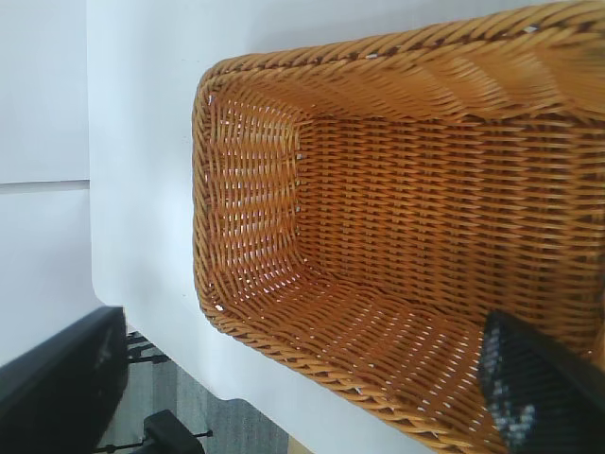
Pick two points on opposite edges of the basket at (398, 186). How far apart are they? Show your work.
Actual size ~ 18.5 cm
Opposite edges: (398, 33), (398, 428)
Size in pixels = 428 - 33 = 395 px
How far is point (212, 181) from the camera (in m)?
0.356
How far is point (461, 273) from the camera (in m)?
0.293
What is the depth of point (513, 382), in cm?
10.6
